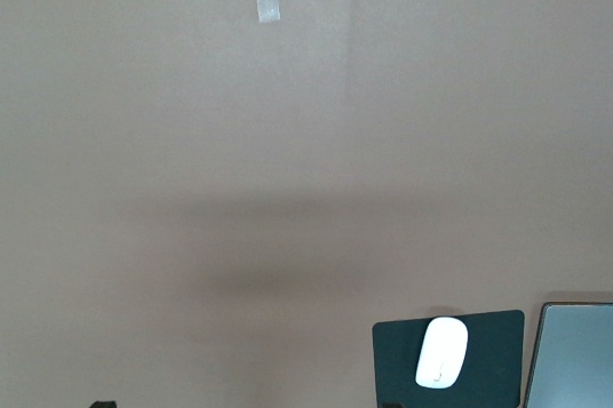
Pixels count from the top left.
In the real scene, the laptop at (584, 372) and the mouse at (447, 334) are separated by 21 centimeters, point to point.
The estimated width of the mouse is 6 centimeters.
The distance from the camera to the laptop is 61 centimeters.
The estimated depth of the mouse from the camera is 60 centimeters.
